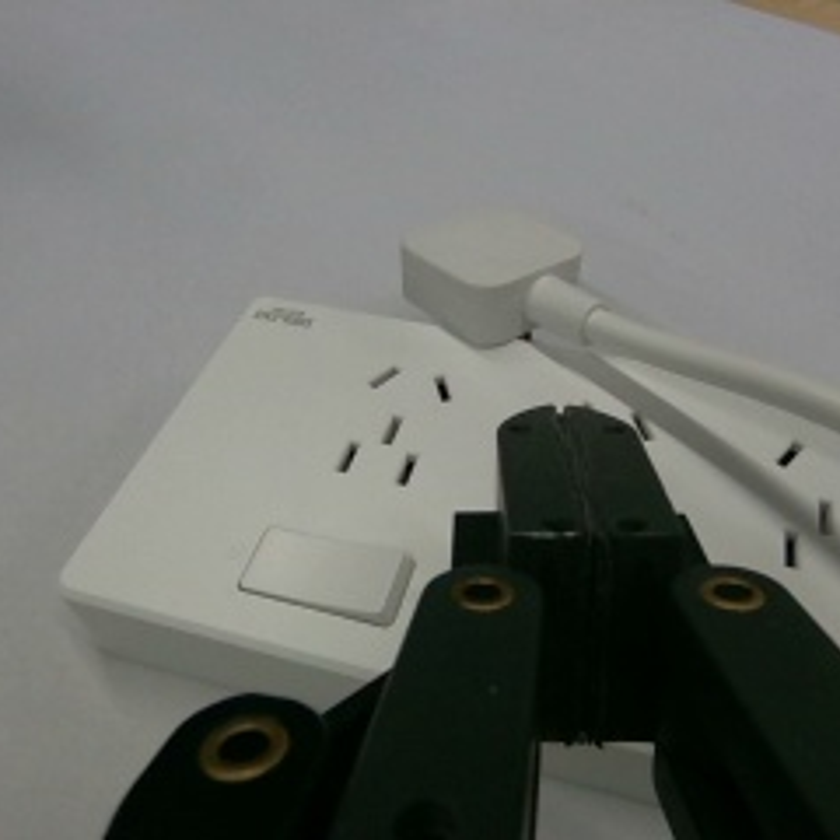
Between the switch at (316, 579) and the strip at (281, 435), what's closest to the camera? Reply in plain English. The nearer one is the switch.
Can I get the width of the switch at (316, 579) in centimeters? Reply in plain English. 1.3cm wide.
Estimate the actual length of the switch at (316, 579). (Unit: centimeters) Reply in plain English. About 2.9cm, I think.
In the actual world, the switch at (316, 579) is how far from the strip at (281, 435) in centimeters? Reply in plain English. Estimated: 3.6cm.
